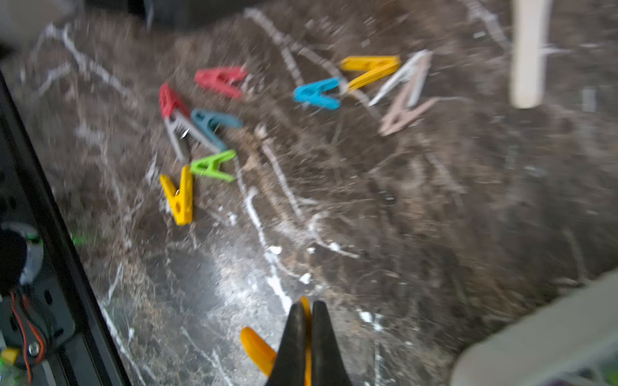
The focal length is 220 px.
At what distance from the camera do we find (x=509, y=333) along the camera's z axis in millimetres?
177

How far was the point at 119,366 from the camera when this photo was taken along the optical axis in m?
0.210

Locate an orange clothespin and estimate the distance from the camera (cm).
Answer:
[256,350], 9.1 cm

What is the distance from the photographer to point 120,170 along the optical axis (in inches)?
9.65

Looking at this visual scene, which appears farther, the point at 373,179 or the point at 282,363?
the point at 373,179

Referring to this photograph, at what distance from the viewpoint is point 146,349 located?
0.690 feet

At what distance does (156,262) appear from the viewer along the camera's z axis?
8.81 inches

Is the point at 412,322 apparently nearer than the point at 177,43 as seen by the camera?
Yes

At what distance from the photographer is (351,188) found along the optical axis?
219mm

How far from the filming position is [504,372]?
0.456 feet

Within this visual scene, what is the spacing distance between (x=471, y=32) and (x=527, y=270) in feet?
0.763

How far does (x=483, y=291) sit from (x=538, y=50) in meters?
0.237

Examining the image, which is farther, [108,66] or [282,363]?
[108,66]

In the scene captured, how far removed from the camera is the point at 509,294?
191mm

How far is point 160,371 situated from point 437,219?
29.7 centimetres

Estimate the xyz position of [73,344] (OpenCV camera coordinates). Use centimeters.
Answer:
(-23.3, 14.1, 21.5)

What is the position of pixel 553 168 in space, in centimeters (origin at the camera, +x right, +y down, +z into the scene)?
(23.5, -2.1, 20.6)

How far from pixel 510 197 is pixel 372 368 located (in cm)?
19.5
